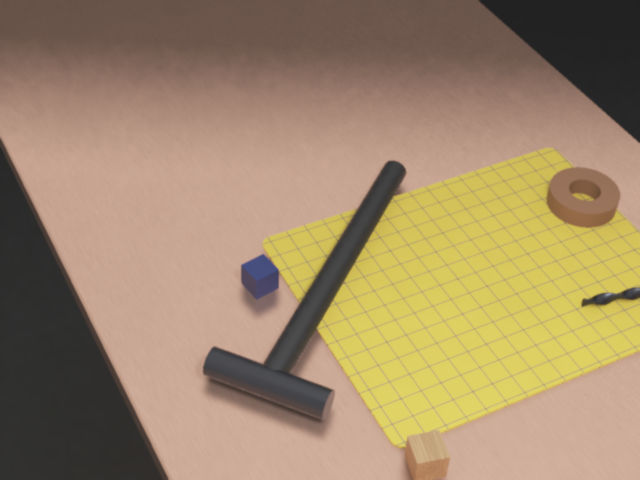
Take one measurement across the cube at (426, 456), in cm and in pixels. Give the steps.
True size ≈ 3.4 cm
Opposite edges: (406, 460), (447, 452)
Apparent size = √((447 - 406)² + (460 - 452)²) = 42 px
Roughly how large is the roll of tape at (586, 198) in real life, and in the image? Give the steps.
True size ≈ 6.8 cm
Opposite edges: (549, 187), (616, 207)
Apparent size = √((616 - 549)² + (207 - 187)²) = 70 px
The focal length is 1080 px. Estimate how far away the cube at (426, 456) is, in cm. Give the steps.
Depth = focal length · true size / apparent size = 1080 · 3.4 / 42 = 87.4 cm
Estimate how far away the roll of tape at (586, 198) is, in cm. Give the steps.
Depth = focal length · true size / apparent size = 1080 · 6.8 / 70 = 104.9 cm
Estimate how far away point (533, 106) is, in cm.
121.7
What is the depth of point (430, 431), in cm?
86.0
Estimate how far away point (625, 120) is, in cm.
242.2
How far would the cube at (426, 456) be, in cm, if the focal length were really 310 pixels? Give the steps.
Depth = focal length · true size / apparent size = 310 · 3.4 / 42 = 25.1 cm
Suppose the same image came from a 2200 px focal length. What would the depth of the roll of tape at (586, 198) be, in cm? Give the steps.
Depth = focal length · true size / apparent size = 2200 · 6.8 / 70 = 213.7 cm
